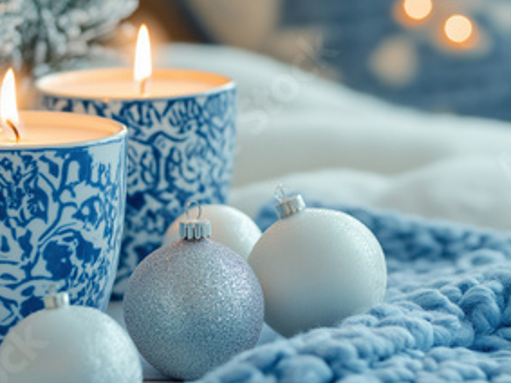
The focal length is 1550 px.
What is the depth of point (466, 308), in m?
0.591
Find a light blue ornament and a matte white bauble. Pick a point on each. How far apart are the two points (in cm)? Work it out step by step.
Light blue ornament: at (194, 304), depth: about 57.1 cm
Matte white bauble: at (64, 369), depth: about 52.6 cm
Difference in the image plane: about 4.6 cm
Depth difference = 57.1 - 52.6 = 4.5 cm
Straight-line distance = sqrt(difference in the image plane^2 + depth difference^2) = sqrt(4.6^2 + 4.5^2) = 6.4 cm
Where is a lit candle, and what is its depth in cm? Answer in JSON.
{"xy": [8, 217], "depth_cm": 57.5}
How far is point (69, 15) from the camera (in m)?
0.738
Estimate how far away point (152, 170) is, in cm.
66.8
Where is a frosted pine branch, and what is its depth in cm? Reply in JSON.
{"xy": [73, 20], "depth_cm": 73.6}
